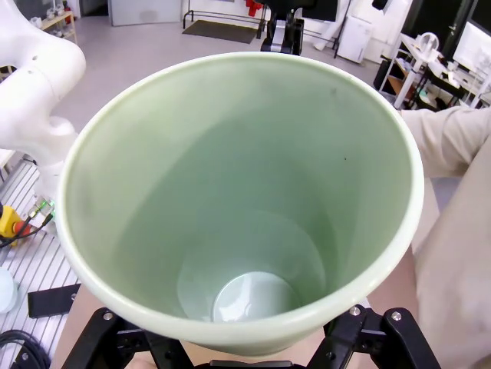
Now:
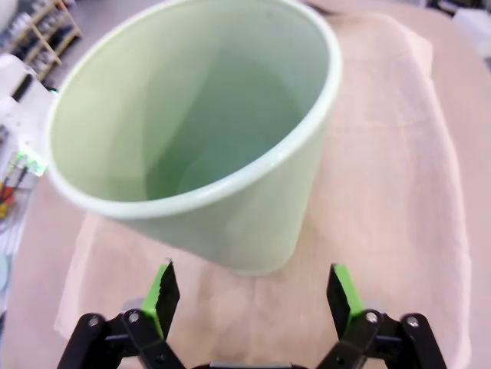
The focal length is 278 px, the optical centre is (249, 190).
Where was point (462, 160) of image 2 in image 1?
[370, 296]
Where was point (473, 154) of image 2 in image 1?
[378, 293]
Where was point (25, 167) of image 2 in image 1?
[50, 215]
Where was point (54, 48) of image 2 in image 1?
hidden
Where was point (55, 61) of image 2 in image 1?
hidden
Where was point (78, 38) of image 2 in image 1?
hidden
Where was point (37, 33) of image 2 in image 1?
hidden
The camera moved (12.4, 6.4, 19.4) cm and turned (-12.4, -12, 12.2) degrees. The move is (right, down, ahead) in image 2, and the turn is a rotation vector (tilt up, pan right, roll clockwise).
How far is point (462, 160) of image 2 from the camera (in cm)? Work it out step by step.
Match in image 1: (370, 296)
Lens distortion: too large to triangulate
Estimated depth: about 20.6 cm
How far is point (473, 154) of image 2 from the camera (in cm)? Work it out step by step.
Match in image 1: (378, 293)
Lens distortion: too large to triangulate
Estimated depth: about 20.6 cm
